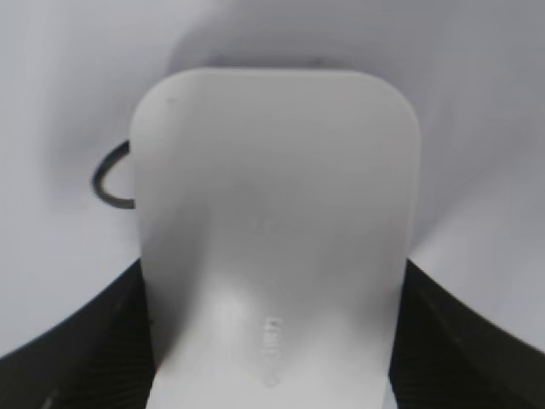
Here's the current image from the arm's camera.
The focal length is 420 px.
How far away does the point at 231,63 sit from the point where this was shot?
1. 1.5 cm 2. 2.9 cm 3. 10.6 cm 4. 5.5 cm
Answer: 3
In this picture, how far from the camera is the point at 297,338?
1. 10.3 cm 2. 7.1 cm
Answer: 1
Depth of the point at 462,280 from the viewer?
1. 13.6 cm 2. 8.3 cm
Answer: 1
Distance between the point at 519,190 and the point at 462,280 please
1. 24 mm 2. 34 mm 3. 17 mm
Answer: 2
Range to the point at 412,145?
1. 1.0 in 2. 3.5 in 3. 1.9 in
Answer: 2
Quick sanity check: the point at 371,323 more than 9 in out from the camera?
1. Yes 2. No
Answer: 2
